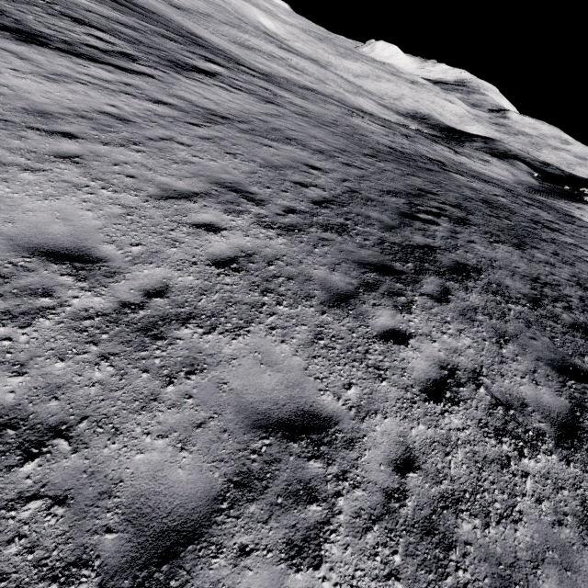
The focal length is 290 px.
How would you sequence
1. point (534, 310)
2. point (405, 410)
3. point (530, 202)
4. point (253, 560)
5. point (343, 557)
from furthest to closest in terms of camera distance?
point (530, 202)
point (534, 310)
point (405, 410)
point (343, 557)
point (253, 560)

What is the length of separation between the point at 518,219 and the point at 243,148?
13347mm

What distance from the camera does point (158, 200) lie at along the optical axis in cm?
597

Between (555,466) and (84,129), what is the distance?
11201 millimetres

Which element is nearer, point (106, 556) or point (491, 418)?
point (106, 556)

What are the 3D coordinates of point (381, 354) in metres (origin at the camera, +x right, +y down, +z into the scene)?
(1.42, 0.97, 4.76)

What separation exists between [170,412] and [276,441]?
49.2 inches

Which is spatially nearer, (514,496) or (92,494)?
(92,494)

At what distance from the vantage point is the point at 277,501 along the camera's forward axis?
9.88ft

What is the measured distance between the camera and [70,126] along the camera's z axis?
6930 millimetres

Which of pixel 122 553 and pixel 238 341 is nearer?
pixel 122 553

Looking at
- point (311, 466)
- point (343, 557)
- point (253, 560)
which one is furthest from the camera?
point (311, 466)

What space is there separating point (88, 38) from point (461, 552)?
63.6ft

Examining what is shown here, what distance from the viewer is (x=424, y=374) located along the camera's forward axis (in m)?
4.71

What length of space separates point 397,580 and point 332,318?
323 centimetres

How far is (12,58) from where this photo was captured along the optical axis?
8367mm

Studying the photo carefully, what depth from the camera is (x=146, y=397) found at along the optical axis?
337 centimetres

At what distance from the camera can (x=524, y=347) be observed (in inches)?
230

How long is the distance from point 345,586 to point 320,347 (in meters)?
2.61

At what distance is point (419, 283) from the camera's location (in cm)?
654

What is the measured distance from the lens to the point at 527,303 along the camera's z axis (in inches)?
294

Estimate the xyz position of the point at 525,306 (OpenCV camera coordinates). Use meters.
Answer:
(5.73, 0.31, 7.30)

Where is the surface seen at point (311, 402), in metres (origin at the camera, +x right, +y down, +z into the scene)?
(0.24, 1.44, 3.88)
